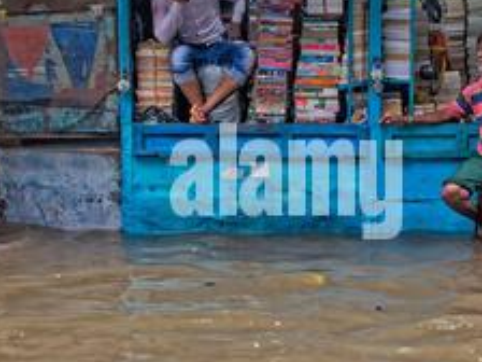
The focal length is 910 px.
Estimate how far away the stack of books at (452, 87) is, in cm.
722.7
